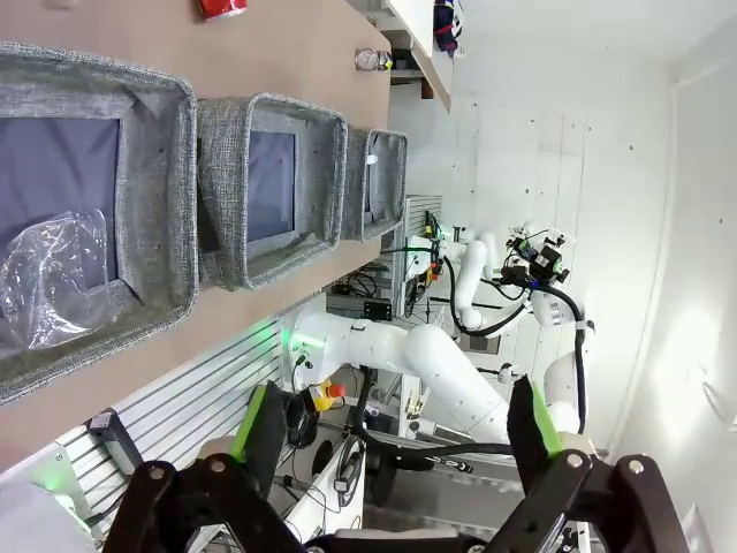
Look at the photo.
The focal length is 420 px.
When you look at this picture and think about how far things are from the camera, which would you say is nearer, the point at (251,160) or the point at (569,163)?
Closer: the point at (251,160)
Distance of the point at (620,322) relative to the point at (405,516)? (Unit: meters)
Around 2.55 meters, point to point.
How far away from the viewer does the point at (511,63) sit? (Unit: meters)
It's about 3.10 meters away.
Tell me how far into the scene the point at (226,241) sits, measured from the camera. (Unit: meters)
Looks like 0.43 meters.
